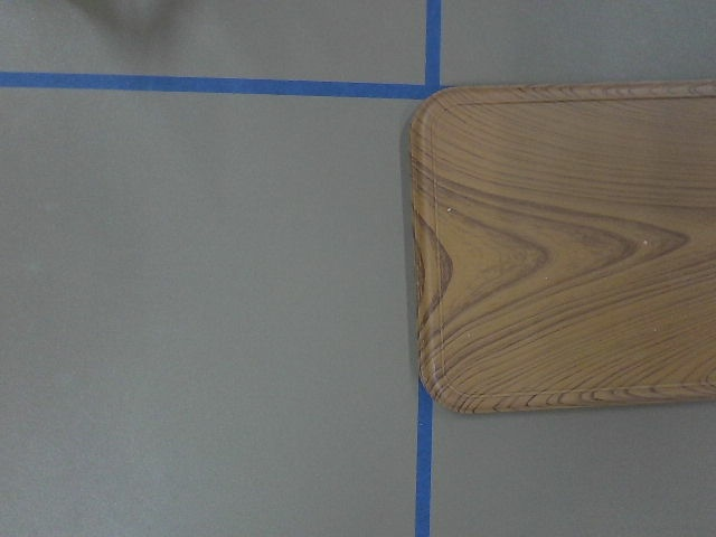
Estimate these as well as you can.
Prompt: Compute the depth of the wooden board at (570, 246) in camera coordinates.
1) 0.57 meters 2) 0.34 meters 3) 1.53 meters 4) 0.93 meters
Response: 2

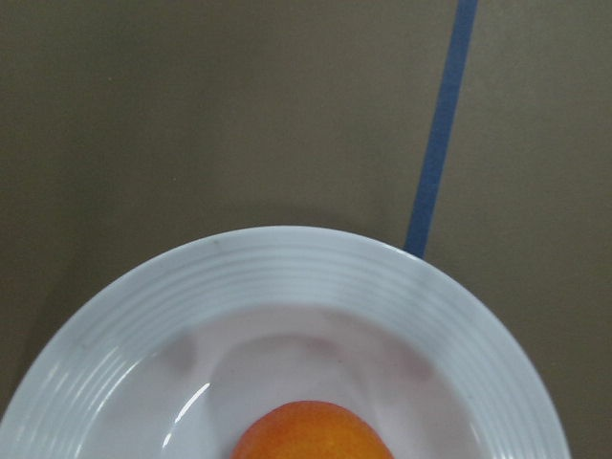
Prompt: Compute the depth of the orange at (311, 434) in camera coordinates.
1) 0.28 meters 2) 0.15 meters
Response: 2

